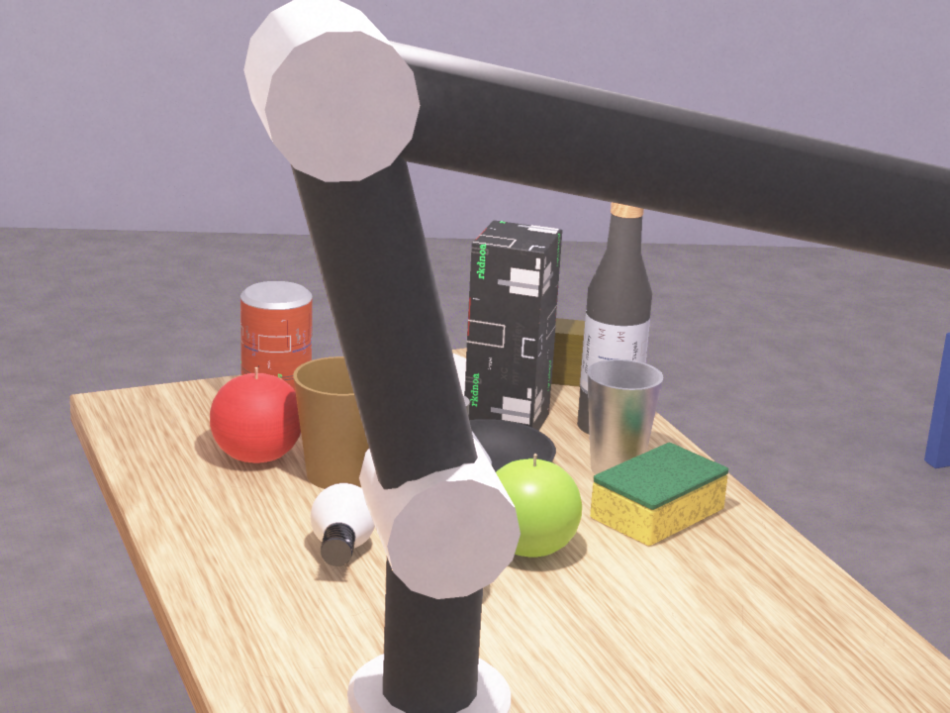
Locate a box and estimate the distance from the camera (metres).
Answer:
[512,322], 1.462 metres

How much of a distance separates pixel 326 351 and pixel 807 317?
1087 millimetres

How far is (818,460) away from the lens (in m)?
2.923

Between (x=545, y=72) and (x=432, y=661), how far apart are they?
292.7 centimetres

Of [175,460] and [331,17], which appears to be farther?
[175,460]

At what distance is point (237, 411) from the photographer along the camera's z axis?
1.400 metres

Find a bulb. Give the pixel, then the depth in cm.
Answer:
(340, 522), 127.0 cm

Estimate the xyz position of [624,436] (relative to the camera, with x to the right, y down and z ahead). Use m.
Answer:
(0.132, 0.070, 1.420)

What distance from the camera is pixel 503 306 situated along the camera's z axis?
1.459m

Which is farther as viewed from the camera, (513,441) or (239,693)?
(513,441)

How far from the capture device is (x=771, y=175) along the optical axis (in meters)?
0.968

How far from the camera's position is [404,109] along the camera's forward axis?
86.7cm

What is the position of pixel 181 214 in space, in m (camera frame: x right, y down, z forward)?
(-0.709, -0.343, 3.900)

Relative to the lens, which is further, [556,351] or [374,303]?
[556,351]

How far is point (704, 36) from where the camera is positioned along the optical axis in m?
3.809

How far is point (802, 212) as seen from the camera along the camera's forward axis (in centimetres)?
98.4

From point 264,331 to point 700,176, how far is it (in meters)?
0.622

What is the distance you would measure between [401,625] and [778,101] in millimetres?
3061

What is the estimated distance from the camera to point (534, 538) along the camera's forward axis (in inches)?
50.20
